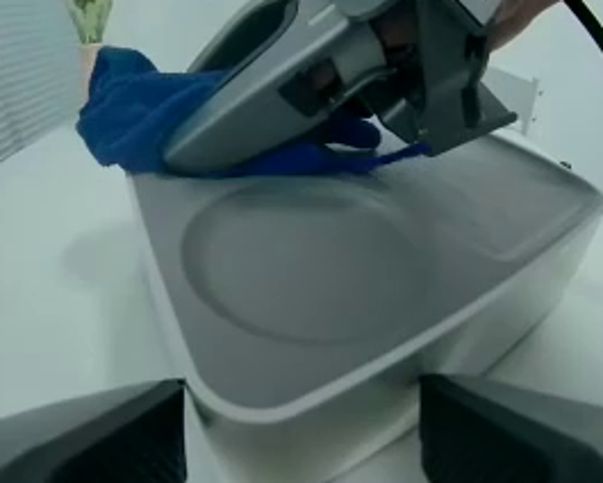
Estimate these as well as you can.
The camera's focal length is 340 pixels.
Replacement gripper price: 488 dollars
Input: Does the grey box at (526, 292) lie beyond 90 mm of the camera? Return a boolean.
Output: true
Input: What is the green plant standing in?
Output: A pale pinkish pot
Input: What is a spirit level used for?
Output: A spirit level is used to check whether a surface is perfectly horizontal or vertical.
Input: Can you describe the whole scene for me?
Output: A boxy grey object with rounded corners and shallow recesses in its top sits on a white surface. A grey mechanical gripper is over it with a blue cloth, and part of a hand shows at the top right. A green plant in a pale pot and some blinds are in the background.
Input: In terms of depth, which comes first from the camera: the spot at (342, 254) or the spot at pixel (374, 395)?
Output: The spot at pixel (374, 395) is in front.
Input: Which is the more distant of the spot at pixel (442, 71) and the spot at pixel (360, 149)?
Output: I'd go with the spot at pixel (360, 149).
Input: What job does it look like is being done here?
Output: It looks like a grey surface is being wiped with a blue cloth.
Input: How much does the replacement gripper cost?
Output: 488 dollars
